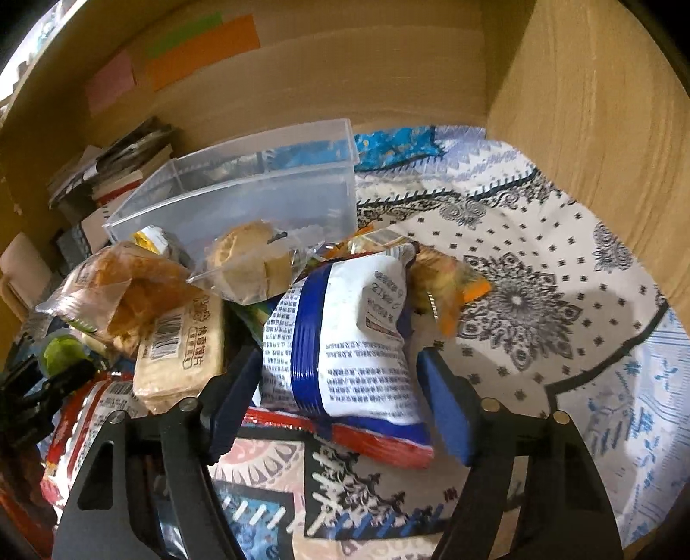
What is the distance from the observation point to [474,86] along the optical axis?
0.260 m

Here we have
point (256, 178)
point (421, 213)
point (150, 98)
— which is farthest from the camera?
point (150, 98)

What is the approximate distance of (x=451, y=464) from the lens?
89mm

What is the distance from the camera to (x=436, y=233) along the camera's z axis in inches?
8.39

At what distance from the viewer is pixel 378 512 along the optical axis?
0.081 metres

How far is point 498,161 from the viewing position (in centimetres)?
24.4

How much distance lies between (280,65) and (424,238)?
31.0 centimetres

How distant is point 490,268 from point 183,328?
205 mm

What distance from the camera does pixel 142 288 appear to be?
0.359 ft

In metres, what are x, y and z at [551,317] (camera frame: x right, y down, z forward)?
(0.140, 0.021, 0.132)

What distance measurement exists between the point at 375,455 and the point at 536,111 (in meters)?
0.321

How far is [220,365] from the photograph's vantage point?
0.361 ft

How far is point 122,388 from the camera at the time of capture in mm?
115

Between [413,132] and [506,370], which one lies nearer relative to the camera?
[506,370]

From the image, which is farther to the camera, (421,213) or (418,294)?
(421,213)

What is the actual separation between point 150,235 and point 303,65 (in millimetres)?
300

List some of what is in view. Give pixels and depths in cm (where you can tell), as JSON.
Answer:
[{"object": "cracker pack", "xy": [177, 358], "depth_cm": 11.1}, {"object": "orange-tinted bag", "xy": [449, 280], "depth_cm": 14.5}, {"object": "white-and-blue snack bag", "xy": [345, 345], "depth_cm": 8.9}, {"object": "jelly cup", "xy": [61, 349]}, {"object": "bin", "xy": [242, 194], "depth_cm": 18.1}]

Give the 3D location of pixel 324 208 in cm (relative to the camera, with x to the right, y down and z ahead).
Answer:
(-1.0, -5.9, 19.7)
